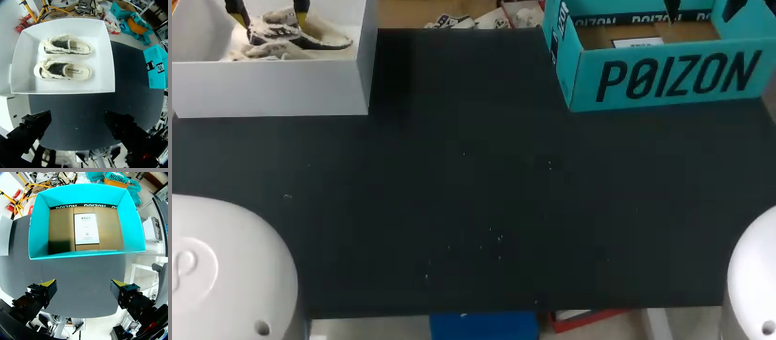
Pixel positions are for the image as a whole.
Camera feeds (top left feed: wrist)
Question: Estimate how far pixel (106, 100) lies from the white box seen at (102, 52) in the physical scene. In inches, please. Leave out the unit.
Answer: 9.0

Question: How far is pixel (118, 102) away from pixel (81, 94), in inches? Leave out the unit.
Answer: 8.1

Question: Find the distance between pixel (132, 43) and pixel (65, 26). In inches, please. Leave out the unit.
Answer: 65.9

Question: Q: distance between pixel (136, 69) and pixel (133, 113), in inches? Leave out the unit.
Answer: 10.9

Question: How much distance separates the camera from pixel (65, 26), in inches? Leave out the unit.
Answer: 9.5

Question: Nearer to camera: the white box seen at (102, 52), or pixel (136, 69)?
Answer: white box seen at (102, 52)

Question: What is the depth value of pixel (118, 102), in inches? Leave out the unit.
Answer: 14.3

Question: Distance of pixel (106, 100) from the lens, in inches? Leave out the unit.
Answer: 14.1

